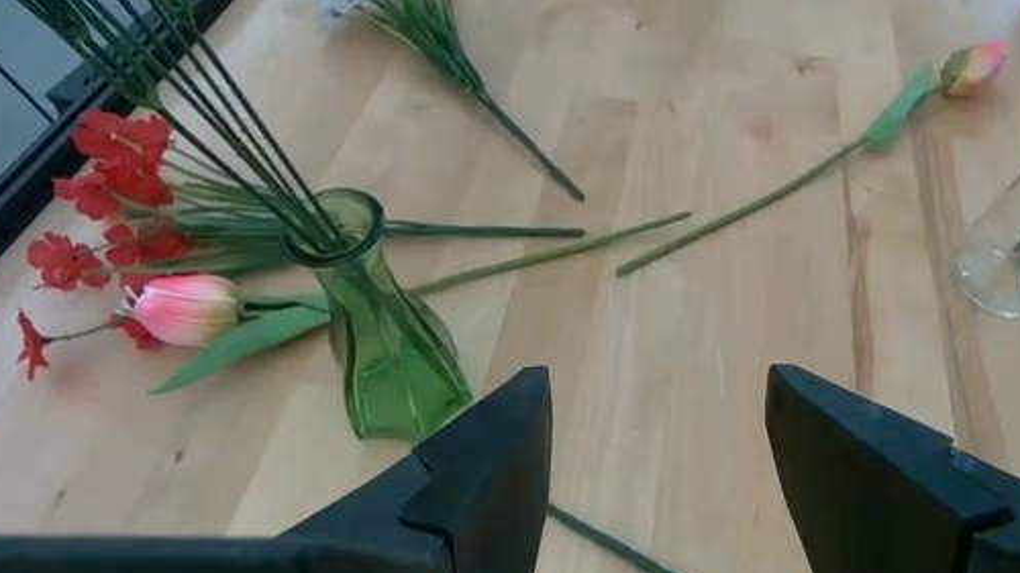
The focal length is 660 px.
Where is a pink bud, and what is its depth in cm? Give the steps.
Position in the image: (184, 306)
Edge pixels: (129, 310), (237, 310)
Size in pixels = 237 - 129 = 108 px
True size ≈ 5.1 cm
Depth = focal length × true size / size in pixels = 660 × 5.1 / 108 = 31.2 cm
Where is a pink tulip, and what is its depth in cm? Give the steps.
Position in the image: (972, 66)
Edge pixels: (944, 90), (1000, 42)
Size in pixels = √((1000 - 944)² + (90 - 42)²) = 74 px
True size ≈ 5.1 cm
Depth = focal length × true size / size in pixels = 660 × 5.1 / 74 = 45.5 cm
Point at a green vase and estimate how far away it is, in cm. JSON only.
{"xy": [392, 343], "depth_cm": 28.6}
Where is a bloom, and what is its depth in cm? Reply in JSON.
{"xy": [66, 262], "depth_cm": 35.3}
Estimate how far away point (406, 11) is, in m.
0.50
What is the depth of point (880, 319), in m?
0.36
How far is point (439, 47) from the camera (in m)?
0.48
